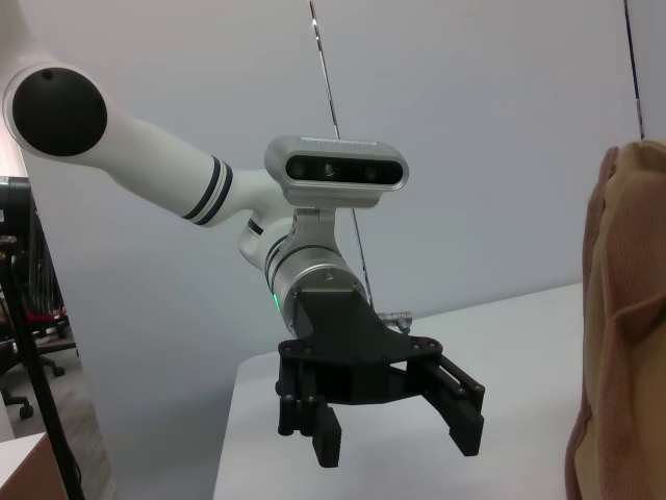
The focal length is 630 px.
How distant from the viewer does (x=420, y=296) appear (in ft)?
2.792

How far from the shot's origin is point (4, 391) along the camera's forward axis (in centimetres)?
322.5

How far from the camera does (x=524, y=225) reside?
0.852 m

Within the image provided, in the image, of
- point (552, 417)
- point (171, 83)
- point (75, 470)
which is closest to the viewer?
point (552, 417)

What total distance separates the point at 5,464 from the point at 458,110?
0.993 metres

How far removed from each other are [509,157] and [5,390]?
10.482 feet

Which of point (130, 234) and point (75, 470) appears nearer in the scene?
point (130, 234)

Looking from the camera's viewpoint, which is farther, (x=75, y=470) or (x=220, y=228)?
(x=75, y=470)

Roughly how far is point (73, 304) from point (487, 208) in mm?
553

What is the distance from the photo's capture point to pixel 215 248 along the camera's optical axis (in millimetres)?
817

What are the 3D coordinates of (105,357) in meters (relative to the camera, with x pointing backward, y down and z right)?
(-0.826, 0.138, -0.305)

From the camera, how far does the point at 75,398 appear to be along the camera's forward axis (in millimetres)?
3117

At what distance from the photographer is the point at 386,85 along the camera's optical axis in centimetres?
80.6

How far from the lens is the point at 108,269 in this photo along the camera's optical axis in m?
0.808

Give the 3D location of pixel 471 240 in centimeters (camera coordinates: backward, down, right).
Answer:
(-84.7, -1.5, 17.7)

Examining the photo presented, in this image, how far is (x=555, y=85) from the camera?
32.72 inches

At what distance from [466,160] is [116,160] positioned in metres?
0.500

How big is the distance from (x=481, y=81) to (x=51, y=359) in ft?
11.536

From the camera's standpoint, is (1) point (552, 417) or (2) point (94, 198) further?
(2) point (94, 198)

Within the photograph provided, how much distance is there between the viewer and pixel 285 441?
0.560m

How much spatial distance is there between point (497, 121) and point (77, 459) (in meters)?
2.175

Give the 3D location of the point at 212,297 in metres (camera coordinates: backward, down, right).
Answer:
(-0.825, 0.060, -0.167)

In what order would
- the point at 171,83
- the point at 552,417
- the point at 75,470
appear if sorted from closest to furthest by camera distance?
the point at 552,417 → the point at 171,83 → the point at 75,470
